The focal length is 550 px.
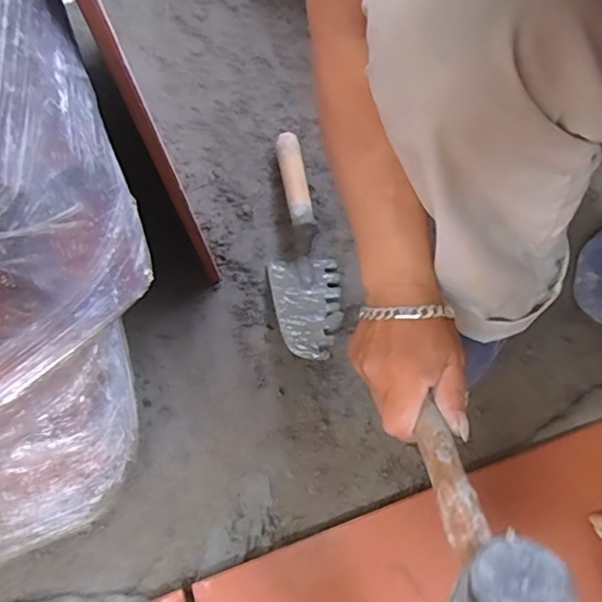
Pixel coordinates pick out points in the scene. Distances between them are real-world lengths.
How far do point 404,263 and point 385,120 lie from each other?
146 millimetres

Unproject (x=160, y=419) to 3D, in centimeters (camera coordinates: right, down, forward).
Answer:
(-13.7, 11.6, 54.1)

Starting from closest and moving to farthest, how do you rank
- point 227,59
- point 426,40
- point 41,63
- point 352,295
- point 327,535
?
1. point 426,40
2. point 41,63
3. point 327,535
4. point 352,295
5. point 227,59

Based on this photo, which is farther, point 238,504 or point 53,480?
point 238,504

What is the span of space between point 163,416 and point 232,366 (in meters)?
0.08

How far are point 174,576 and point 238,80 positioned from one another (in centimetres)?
67.4

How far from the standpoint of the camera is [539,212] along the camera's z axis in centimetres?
34.7

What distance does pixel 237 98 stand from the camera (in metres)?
0.81

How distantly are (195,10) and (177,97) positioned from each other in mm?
201

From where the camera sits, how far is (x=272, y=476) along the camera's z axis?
511 mm

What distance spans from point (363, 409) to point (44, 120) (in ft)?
1.25

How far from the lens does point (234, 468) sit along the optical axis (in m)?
0.52

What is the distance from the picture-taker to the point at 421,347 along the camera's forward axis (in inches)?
15.67

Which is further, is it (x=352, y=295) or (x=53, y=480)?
(x=352, y=295)

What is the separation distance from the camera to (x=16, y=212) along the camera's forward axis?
0.764ft

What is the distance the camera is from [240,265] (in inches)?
25.30

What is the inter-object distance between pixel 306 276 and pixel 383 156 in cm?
23.3

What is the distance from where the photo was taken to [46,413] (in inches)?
14.68

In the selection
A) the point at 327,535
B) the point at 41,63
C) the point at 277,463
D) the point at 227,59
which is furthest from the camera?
the point at 227,59

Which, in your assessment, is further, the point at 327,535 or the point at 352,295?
the point at 352,295

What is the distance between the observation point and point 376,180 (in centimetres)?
40.9

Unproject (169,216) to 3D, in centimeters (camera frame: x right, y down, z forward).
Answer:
(-24.1, -15.4, 101.1)

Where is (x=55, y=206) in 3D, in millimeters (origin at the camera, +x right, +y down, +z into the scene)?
(-122, -47, 274)
